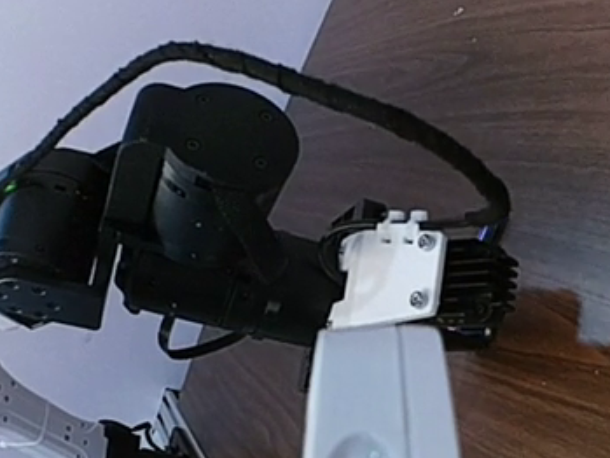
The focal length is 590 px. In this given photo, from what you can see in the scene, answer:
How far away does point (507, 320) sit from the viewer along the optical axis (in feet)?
1.09

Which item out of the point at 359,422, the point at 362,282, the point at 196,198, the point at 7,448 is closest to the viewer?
the point at 359,422

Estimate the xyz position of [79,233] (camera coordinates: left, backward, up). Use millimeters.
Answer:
(105, -263, 0)

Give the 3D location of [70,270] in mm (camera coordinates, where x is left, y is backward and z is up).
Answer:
(106, -254, -16)

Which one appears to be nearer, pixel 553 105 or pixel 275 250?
pixel 275 250

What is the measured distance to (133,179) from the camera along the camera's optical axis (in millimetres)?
229

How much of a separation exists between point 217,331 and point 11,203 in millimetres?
522

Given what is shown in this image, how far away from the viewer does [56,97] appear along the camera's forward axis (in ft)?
2.51

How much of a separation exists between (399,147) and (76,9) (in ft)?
1.75

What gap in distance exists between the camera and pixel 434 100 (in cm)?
49.1

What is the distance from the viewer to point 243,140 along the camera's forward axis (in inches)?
8.98

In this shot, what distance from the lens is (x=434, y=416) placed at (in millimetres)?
75

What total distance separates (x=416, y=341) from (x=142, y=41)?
811 mm

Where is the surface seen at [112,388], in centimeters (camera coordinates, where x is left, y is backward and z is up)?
(29.1, -83.3, -23.1)

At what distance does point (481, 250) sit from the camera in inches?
9.28

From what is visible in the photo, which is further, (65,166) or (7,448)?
(7,448)

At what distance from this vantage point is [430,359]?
0.273ft

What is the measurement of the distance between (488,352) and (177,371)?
62.5 cm

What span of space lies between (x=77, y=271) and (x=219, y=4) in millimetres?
682

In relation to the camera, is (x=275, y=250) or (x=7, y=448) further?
(x=7, y=448)

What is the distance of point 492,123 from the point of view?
0.41m

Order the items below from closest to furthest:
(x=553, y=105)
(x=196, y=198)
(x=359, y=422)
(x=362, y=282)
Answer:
(x=359, y=422)
(x=196, y=198)
(x=362, y=282)
(x=553, y=105)

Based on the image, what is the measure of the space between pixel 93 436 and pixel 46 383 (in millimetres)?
264
